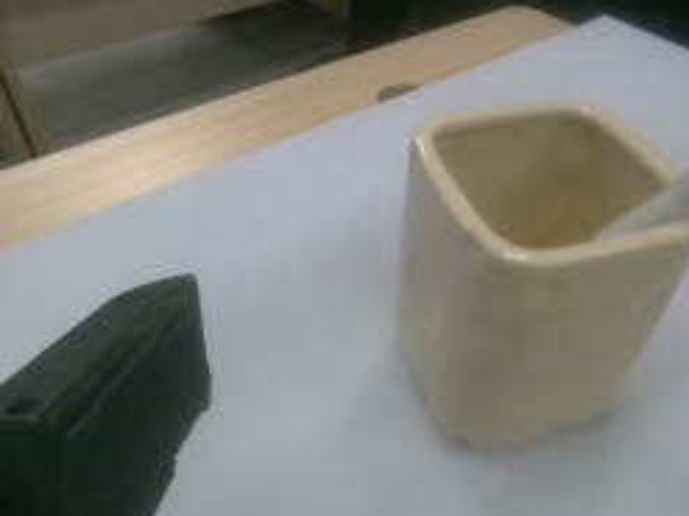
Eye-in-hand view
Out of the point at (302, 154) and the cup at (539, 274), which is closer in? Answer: The cup at (539, 274)
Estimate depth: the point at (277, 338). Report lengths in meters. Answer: 0.278 m
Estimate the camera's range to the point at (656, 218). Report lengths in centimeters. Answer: 17.5 cm
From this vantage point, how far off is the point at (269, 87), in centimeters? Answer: 48.9 cm
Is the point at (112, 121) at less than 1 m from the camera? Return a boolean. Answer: False
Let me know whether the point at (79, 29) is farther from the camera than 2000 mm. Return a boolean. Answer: False
